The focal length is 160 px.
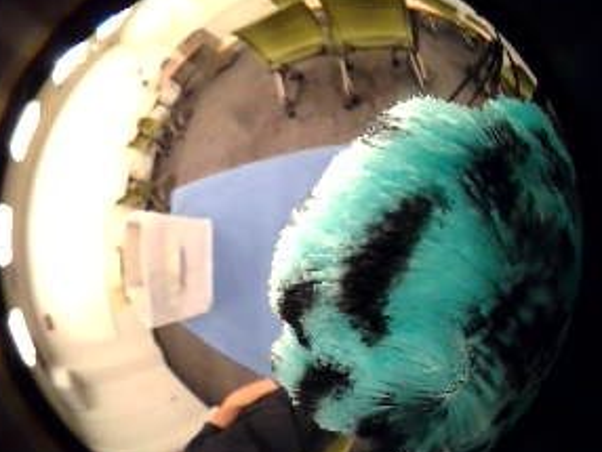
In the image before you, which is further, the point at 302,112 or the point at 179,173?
the point at 179,173

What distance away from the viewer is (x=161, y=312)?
231mm

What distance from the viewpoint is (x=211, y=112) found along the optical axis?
1623 mm

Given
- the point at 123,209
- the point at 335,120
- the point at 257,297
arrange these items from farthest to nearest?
the point at 123,209
the point at 335,120
the point at 257,297

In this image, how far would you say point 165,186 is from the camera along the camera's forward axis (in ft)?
5.960

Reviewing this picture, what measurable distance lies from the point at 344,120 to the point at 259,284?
1.168m

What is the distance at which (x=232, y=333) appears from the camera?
309 millimetres

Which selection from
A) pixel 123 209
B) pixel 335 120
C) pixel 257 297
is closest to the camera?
pixel 257 297

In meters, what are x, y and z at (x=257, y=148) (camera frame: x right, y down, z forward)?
(-0.344, -0.662, 1.253)

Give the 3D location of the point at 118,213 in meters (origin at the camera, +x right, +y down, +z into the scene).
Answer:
(-2.843, -0.168, 1.562)

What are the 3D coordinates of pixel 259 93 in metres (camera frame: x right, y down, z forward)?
(-0.363, -1.382, 1.340)

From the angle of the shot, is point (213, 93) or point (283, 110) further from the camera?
point (213, 93)

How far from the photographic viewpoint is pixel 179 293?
27.8 centimetres

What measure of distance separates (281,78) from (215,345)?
162.0 centimetres

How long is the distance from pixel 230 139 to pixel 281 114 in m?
0.581

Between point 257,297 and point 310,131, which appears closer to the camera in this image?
point 257,297

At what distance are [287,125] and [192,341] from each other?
8.301ft

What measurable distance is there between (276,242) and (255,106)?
1.656 metres

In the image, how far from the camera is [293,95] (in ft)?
3.866

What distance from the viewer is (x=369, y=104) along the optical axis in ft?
3.095

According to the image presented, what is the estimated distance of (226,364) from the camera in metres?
1.217

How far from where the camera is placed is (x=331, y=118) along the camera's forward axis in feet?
3.418

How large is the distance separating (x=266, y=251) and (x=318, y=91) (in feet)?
4.652
